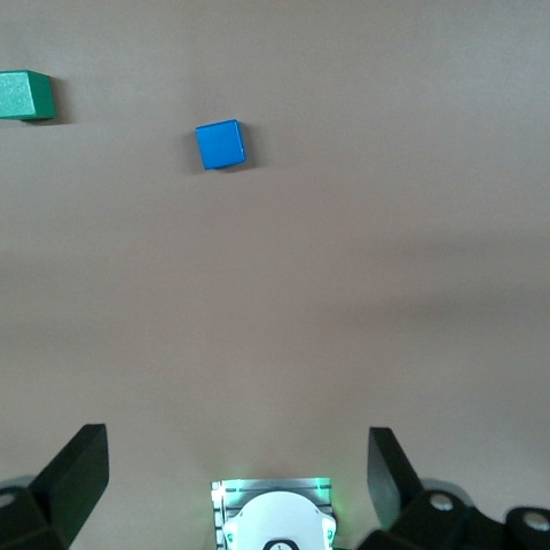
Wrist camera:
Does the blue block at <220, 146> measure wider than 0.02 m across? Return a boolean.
true
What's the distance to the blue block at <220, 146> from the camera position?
The depth is 52.3 cm.
